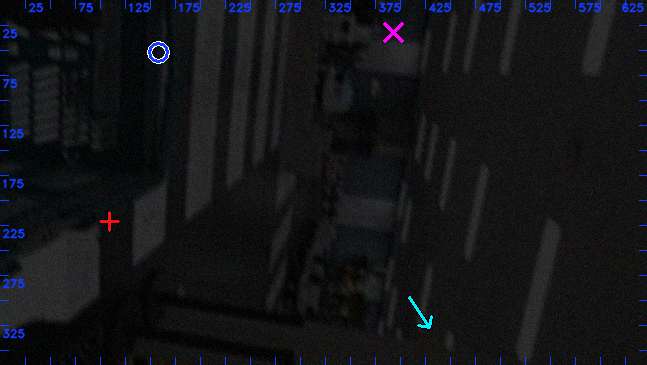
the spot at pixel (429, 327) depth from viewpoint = 835 cm
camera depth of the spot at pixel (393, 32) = 1433 cm
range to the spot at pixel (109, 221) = 214 cm
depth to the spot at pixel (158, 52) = 38 cm
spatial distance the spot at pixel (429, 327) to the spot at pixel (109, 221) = 714 cm
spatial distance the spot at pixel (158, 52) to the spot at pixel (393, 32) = 1475 cm
